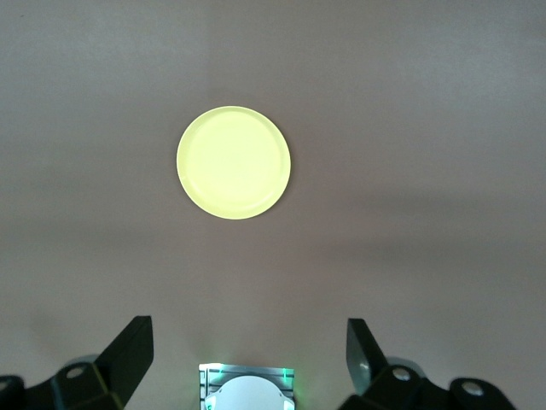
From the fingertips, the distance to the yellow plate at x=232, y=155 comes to 41 cm.
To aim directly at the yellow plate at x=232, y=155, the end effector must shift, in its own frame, up.
